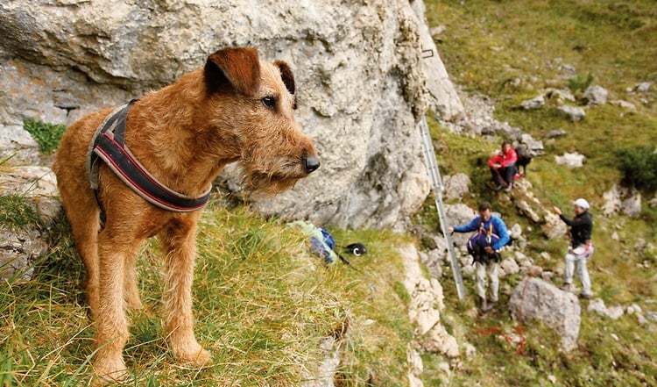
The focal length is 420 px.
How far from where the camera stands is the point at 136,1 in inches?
185

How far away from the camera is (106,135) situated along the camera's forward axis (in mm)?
2590

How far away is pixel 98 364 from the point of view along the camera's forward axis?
8.36 feet

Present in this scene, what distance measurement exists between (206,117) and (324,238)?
432 centimetres

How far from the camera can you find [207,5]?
5090mm

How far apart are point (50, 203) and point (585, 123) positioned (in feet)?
66.6

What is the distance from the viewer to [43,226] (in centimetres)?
342

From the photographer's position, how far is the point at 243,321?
11.9ft

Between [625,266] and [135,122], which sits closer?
[135,122]

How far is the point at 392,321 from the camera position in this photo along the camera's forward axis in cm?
611

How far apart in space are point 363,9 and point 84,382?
6054 mm

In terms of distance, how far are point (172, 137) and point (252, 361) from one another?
1.80 meters

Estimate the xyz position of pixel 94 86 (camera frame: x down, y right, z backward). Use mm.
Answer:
(-1312, -2877, -5098)

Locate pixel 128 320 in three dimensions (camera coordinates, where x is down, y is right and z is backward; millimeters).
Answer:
(967, -1524, -3162)

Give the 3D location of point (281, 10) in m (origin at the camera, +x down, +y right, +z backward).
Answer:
(-2.51, -0.64, -5.70)

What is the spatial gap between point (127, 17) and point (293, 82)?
2763 mm

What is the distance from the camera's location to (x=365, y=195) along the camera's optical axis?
873 centimetres

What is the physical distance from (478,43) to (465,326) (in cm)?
1861

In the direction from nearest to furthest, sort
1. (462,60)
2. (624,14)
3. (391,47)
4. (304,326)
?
(304,326), (391,47), (462,60), (624,14)

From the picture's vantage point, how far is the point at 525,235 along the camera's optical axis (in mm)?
12844

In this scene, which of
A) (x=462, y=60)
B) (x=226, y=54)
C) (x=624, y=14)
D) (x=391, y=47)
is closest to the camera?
(x=226, y=54)

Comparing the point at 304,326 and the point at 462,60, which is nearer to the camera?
the point at 304,326
